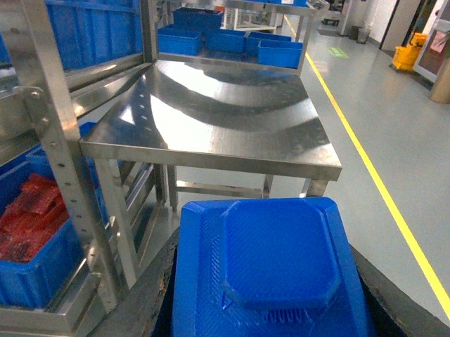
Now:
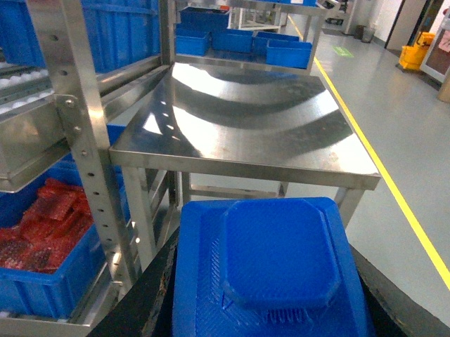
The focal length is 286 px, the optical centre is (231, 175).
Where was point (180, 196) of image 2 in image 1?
[167, 193]
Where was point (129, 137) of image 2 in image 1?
[101, 130]
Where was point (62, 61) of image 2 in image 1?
[26, 54]
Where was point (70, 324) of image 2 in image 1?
[47, 313]
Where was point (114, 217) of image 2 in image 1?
[87, 207]
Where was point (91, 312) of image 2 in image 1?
[67, 302]
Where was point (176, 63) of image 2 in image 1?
[158, 61]
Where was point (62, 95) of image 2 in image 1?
[28, 87]
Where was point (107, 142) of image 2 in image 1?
[77, 134]
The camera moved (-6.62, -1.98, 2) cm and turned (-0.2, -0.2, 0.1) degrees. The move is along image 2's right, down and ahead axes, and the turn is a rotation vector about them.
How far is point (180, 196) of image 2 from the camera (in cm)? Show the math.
Same point in image 1: (167, 193)
Lens distortion: small
Without the rotation = (167, 193) rotated by (0.2, 0.2, -0.1) degrees = (168, 192)
Parallax in x = 168 − 180 = -12 px
Pixels from centre = 168 − 231 = -63 px
Depth = (focal length × move right − pixels from centre × move ahead) ÷ parallax = (286 × (-6.62) − (-63) × 2) ÷ (-12) = (-1893.32 − (-126)) ÷ (-12) = -1767.32 ÷ (-12) = 147.3 cm
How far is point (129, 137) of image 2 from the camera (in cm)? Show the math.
Same point in image 1: (101, 130)
Lens distortion: small
Without the rotation = (101, 130) rotated by (0.2, 0.2, -0.1) degrees = (102, 129)
Parallax in x = 102 − 129 = -27 px
Pixels from centre = 102 − 231 = -129 px
Depth = (focal length × move right − pixels from centre × move ahead) ÷ parallax = (286 × (-6.62) − (-129) × 2) ÷ (-27) = (-1893.32 − (-258)) ÷ (-27) = -1635.32 ÷ (-27) = 60.6 cm
